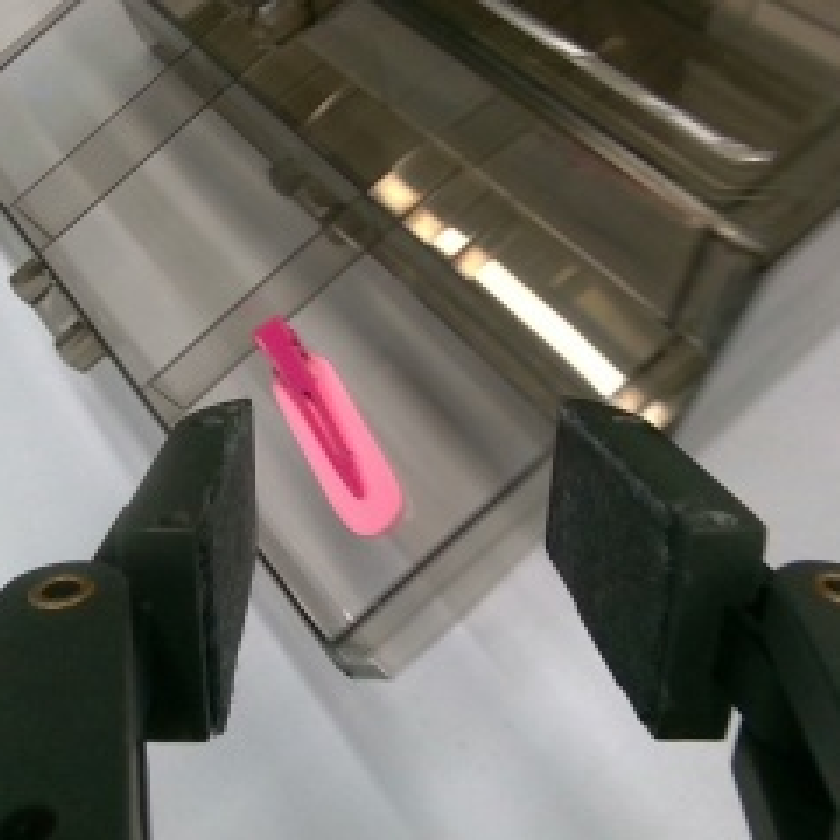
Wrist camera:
From where the picture was taken, the pink clip at (355, 477) is about 6 in away.
The longest side of the pink clip at (355, 477) is approximately 2 in.
